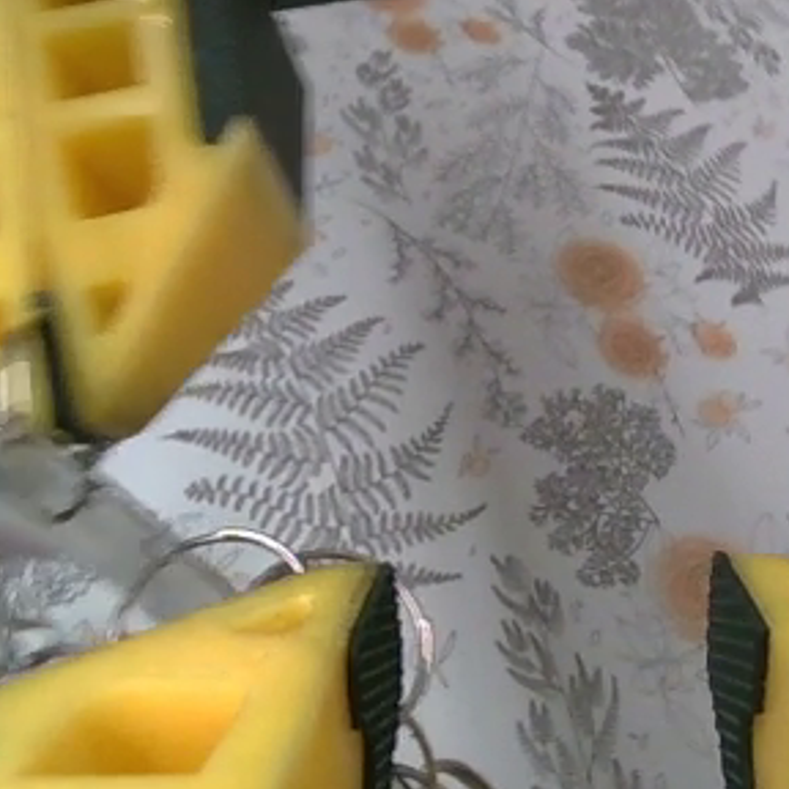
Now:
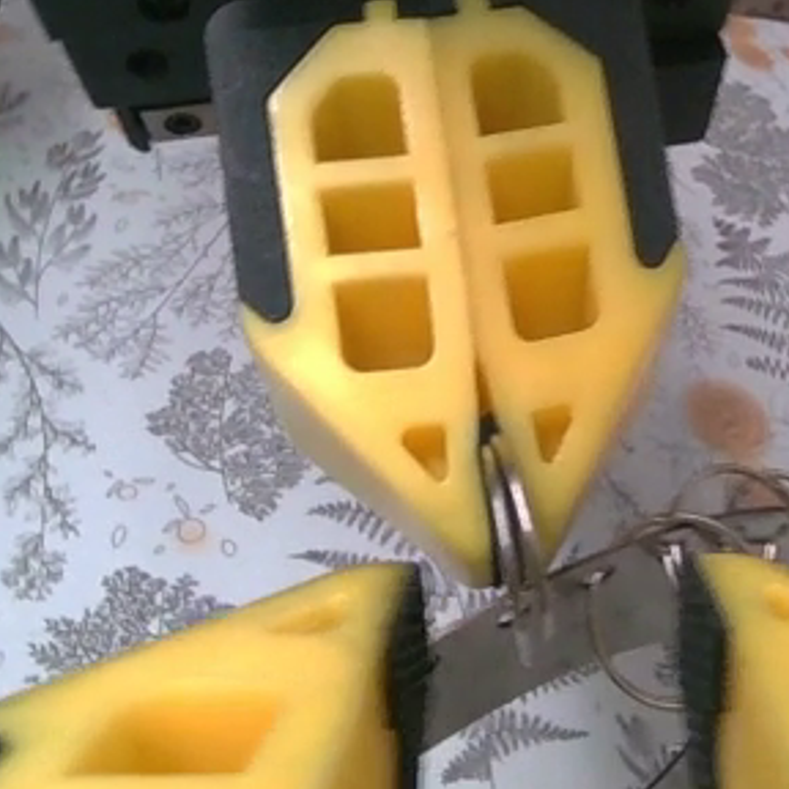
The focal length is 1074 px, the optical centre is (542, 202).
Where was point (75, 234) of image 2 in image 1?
out of view
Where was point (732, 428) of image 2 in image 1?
[605, 283]
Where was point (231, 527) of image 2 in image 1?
hidden
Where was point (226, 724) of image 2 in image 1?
on the gripper
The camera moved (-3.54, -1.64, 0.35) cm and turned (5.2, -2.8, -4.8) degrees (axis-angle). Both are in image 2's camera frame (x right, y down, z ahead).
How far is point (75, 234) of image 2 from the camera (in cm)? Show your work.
In image 1: out of view, so can't triangulate
Estimated depth ≈ 43.6 cm
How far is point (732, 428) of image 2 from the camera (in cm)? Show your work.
In image 1: (605, 283)
Lens distortion: small
With the camera's turn undone = (605, 283) rotated by (-5.2, 2.8, 4.8) degrees = (648, 390)
Shift in x = 648 - 732 = -84 px
Pixels from centre = 648 - 542 = 106 px
Depth = (focal length · move right - pixels from centre · move ahead) / shift = (1074 · (-3.54) - 106 · 0.35) / (-84) = (-3801.96 - 37.1) / (-84) = -3839.06 / (-84) = 45.7 cm
